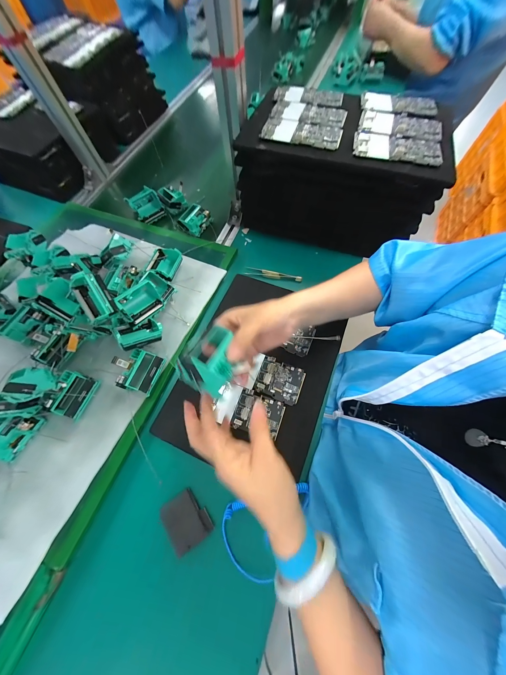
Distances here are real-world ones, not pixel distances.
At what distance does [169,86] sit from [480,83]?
1282 mm

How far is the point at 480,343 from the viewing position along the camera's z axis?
0.525 feet

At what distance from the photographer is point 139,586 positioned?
1.495 feet

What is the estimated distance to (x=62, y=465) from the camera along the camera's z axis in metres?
0.340

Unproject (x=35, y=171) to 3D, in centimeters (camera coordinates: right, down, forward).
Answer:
(-51.8, -39.6, 52.4)

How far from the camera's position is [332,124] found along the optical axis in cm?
38.5

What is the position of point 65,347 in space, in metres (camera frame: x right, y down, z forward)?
(-0.322, 0.016, 0.377)

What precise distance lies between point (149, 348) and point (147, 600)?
524 mm

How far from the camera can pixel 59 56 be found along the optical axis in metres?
0.521

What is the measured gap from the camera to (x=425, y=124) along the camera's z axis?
36.7 centimetres

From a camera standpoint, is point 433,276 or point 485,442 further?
point 433,276

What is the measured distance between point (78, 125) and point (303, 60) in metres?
0.948

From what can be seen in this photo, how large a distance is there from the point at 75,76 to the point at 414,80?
102.7cm

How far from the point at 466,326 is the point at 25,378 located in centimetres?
53.7

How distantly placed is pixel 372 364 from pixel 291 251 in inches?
13.36

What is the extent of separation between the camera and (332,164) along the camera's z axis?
348 millimetres

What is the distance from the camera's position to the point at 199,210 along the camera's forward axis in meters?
0.527

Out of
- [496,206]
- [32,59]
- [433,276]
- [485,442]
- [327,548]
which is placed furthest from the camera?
[496,206]

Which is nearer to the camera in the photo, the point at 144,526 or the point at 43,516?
the point at 43,516

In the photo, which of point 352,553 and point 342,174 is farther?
point 342,174

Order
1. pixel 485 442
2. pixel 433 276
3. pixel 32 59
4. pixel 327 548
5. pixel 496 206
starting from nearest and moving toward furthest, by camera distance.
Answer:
pixel 485 442 < pixel 327 548 < pixel 433 276 < pixel 32 59 < pixel 496 206

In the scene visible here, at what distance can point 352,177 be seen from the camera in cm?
35.6

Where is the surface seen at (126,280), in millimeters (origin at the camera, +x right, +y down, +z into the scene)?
(-246, -110, 428)
